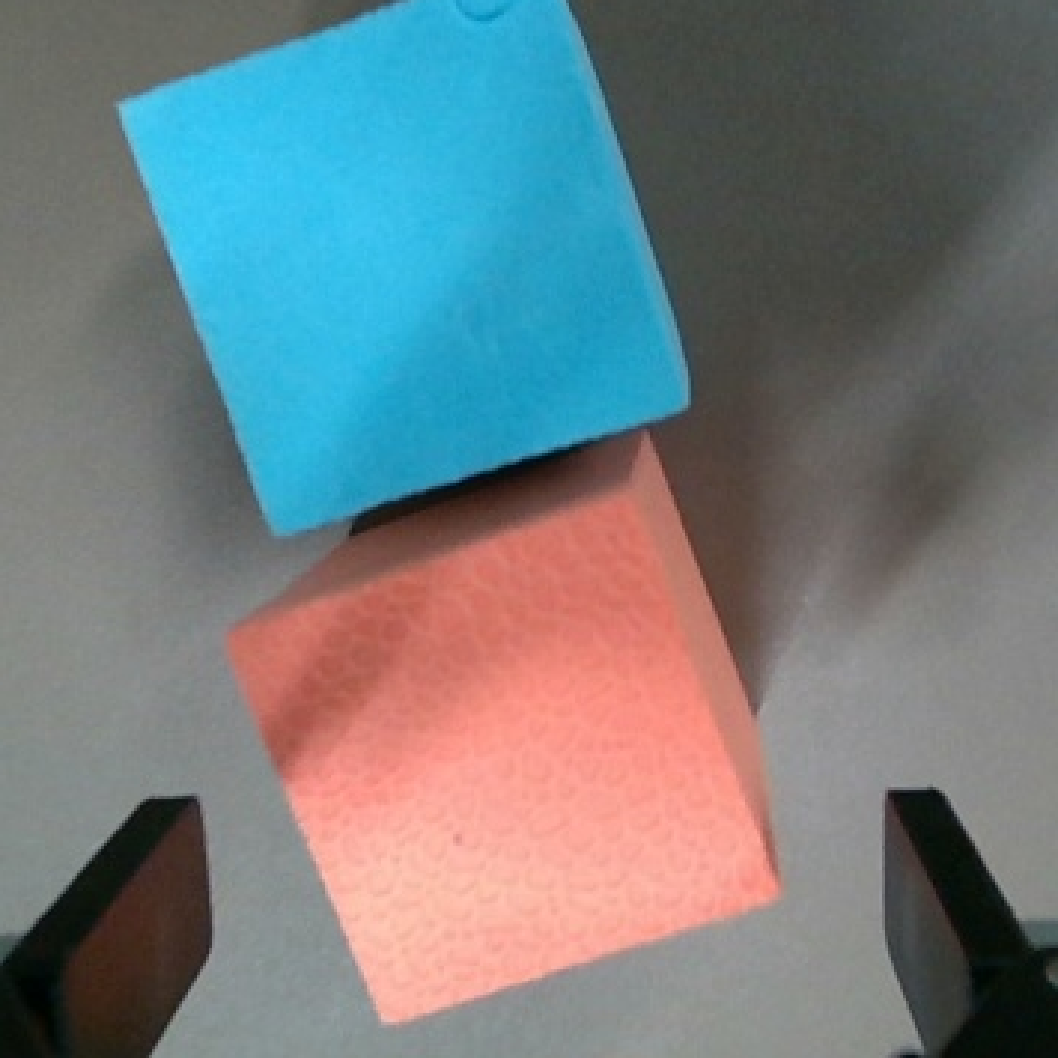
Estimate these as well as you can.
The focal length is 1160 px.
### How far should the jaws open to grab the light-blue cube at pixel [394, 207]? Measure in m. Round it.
Roughly 0.06 meters.

